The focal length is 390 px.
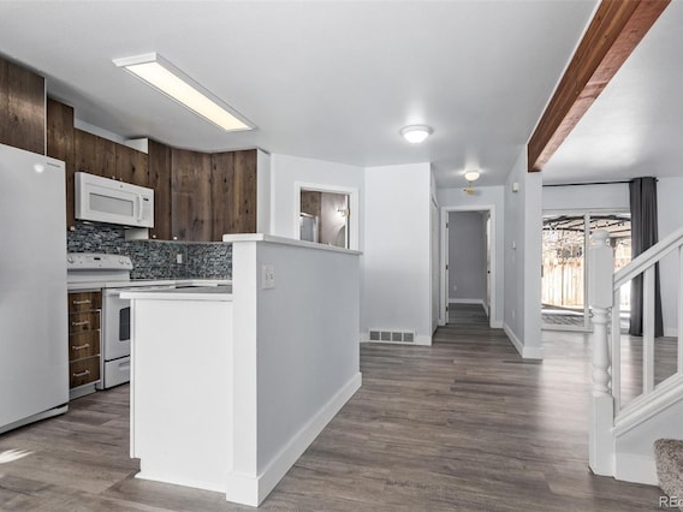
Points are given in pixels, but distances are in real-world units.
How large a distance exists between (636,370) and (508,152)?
265 centimetres

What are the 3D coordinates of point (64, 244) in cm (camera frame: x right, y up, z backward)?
(-191, 8, -278)

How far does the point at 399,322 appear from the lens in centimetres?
524

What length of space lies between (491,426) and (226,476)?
64.7 inches

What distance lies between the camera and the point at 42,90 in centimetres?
283

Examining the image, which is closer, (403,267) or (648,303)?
(648,303)

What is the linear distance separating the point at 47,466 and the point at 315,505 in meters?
1.46

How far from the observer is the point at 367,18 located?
6.98ft

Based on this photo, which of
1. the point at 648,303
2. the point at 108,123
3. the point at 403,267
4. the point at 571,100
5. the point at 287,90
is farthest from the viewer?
the point at 403,267

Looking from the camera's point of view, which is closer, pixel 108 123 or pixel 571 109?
pixel 571 109

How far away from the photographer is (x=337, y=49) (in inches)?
96.4

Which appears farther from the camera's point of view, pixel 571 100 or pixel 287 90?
pixel 287 90

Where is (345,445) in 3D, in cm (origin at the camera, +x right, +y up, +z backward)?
(3, -109, -226)

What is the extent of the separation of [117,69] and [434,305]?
4597 millimetres

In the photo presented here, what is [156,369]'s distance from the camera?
1.95m

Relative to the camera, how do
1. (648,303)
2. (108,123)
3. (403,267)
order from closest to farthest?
(648,303) < (108,123) < (403,267)

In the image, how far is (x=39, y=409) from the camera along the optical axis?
2600mm

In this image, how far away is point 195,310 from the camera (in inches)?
73.9

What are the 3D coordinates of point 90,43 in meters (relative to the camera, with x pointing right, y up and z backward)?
(-1.51, 1.28, -2.42)

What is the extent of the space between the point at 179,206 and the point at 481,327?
191 inches

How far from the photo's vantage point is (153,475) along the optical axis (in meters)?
1.96

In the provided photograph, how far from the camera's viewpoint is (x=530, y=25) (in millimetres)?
2145

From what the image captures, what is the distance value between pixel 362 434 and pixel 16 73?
10.6ft
